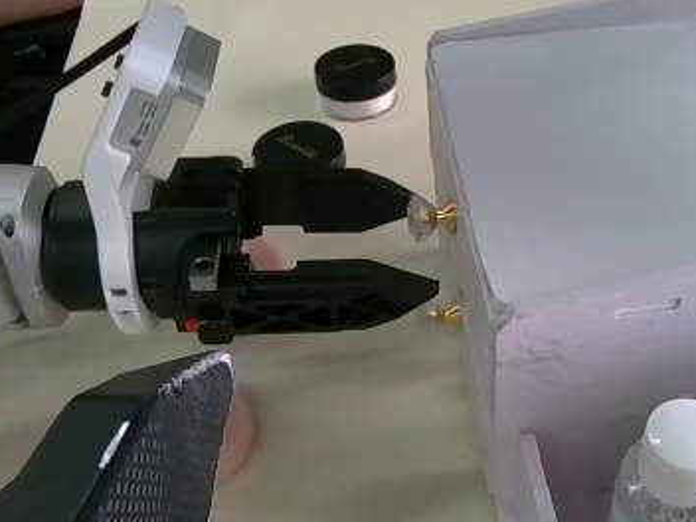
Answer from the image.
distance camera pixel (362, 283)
27.0 cm.
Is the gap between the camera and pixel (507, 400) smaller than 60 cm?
Yes.
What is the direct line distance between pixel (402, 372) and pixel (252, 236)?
9.9 cm.
